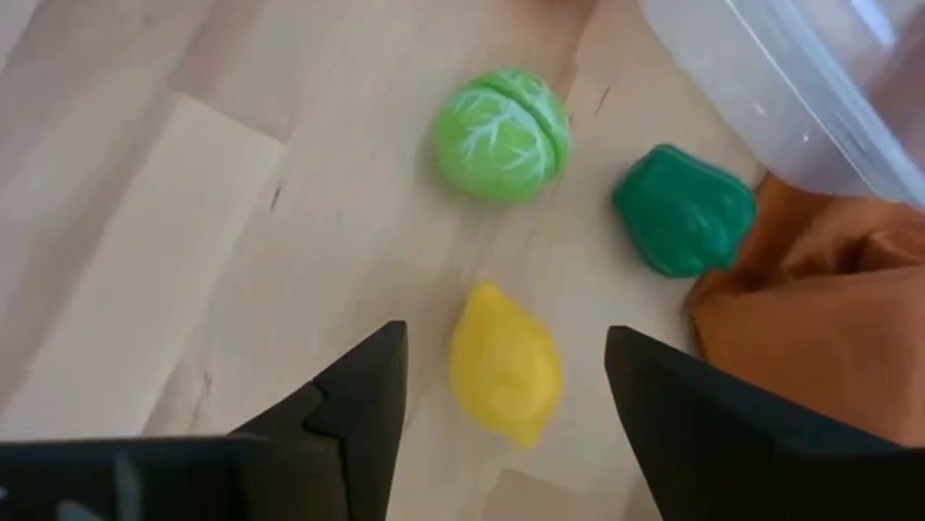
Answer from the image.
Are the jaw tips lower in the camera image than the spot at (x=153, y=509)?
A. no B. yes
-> A.
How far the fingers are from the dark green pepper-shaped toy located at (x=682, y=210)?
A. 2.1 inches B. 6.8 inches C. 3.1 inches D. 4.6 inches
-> D.
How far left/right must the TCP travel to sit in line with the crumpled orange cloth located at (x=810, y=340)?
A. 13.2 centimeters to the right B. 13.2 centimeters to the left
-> A.
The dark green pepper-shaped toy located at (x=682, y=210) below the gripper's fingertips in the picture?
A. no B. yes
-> A.
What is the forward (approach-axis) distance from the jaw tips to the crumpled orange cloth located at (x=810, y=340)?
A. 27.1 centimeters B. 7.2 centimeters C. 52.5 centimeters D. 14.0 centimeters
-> B.
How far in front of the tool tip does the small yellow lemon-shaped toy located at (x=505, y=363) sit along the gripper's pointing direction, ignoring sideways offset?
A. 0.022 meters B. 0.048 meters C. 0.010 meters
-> B.
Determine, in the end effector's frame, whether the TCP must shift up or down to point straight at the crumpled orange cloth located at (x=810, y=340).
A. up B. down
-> B.
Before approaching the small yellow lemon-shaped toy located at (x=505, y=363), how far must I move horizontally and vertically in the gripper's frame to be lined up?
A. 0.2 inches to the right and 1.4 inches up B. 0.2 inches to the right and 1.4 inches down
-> B.
